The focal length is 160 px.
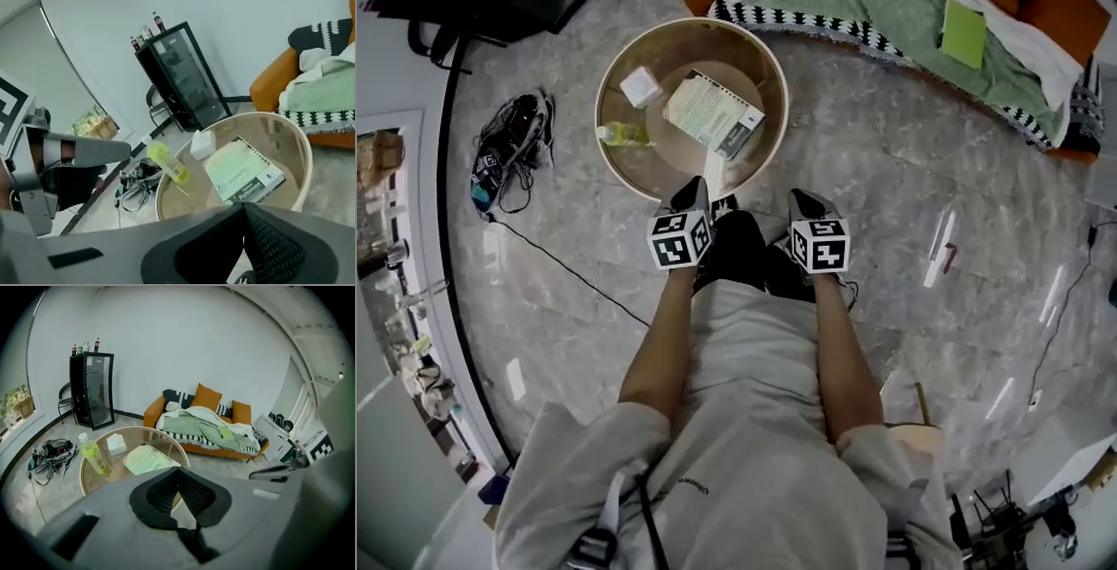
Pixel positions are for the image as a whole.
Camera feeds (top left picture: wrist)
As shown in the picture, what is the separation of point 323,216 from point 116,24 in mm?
2922

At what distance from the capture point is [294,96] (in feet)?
1.919

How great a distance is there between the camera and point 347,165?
53.8 cm

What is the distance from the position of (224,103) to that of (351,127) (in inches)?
49.76

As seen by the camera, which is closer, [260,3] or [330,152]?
[330,152]

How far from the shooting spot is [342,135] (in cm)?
45.1

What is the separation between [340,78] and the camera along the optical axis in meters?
0.439

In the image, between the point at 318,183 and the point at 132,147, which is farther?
the point at 132,147

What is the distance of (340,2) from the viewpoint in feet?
1.288

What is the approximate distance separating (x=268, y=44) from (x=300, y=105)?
81.0 centimetres

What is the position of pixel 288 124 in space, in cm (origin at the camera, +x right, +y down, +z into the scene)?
(40.0, -6.2, 49.0)

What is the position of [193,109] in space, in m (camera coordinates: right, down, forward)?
(0.151, -0.332, 1.629)

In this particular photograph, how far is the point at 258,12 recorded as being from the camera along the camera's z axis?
890 mm

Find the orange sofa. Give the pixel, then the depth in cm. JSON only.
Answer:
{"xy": [274, 86], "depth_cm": 70.4}

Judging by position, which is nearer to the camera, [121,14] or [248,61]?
[248,61]

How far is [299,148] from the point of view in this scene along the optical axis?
15.61 inches

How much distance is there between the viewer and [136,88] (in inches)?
92.17

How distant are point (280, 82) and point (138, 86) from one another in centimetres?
202.9
